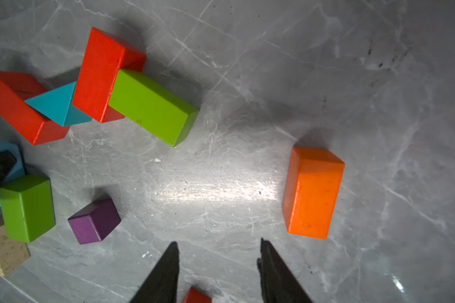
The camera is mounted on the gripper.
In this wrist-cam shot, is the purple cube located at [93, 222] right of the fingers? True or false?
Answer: false
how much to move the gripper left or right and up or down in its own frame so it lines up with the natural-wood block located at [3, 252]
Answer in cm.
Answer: 26.0 centimeters to the left, then 12.0 centimeters down
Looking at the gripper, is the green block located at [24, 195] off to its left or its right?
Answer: left
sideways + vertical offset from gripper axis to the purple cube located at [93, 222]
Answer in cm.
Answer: 11.8 centimeters to the left, then 5.4 centimeters down
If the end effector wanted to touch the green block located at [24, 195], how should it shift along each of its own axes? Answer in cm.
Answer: 19.7 centimeters to the left, then 3.8 centimeters down, then 8.7 centimeters forward
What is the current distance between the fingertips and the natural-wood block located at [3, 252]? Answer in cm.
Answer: ~29.8 centimeters
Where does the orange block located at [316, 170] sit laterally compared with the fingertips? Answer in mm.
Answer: 73 millimeters to the right
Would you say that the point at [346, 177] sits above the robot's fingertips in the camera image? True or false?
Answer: true
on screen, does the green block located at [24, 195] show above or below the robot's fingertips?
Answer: above
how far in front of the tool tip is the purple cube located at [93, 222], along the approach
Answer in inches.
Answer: ~2.7 inches
